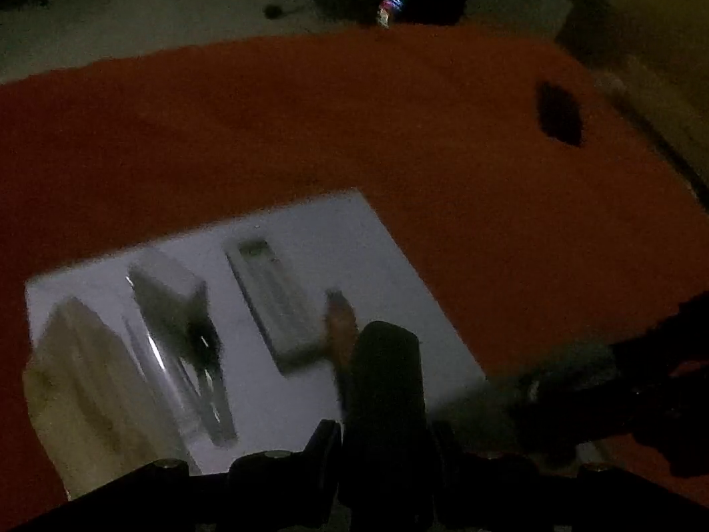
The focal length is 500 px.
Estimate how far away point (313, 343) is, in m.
0.389
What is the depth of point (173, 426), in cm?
33.7
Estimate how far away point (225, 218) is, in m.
0.502
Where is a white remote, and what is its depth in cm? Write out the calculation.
Location: (289, 324)
Edges: (251, 310), (300, 288)
Span in pixels = sqrt((300 - 251)**2 + (310 - 288)**2) = 54 px
Actual span ~ 4.5 cm
Depth = focal length * actual span / span in pixels = 500 * 4.5 / 54 = 41.7 cm
